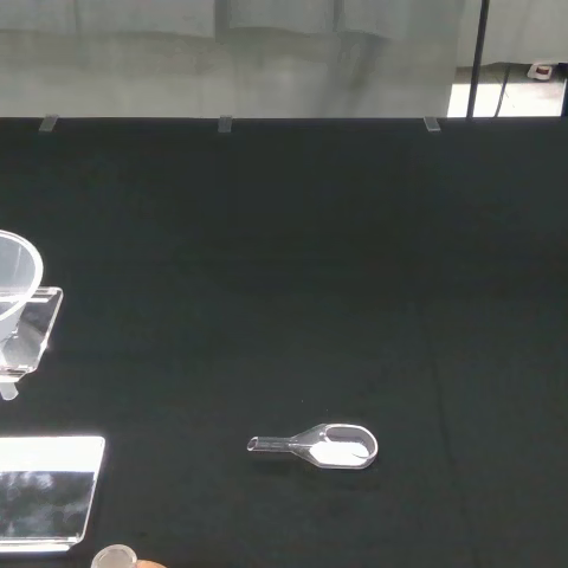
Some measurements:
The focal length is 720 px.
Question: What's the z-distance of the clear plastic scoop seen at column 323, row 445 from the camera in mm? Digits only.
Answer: 595

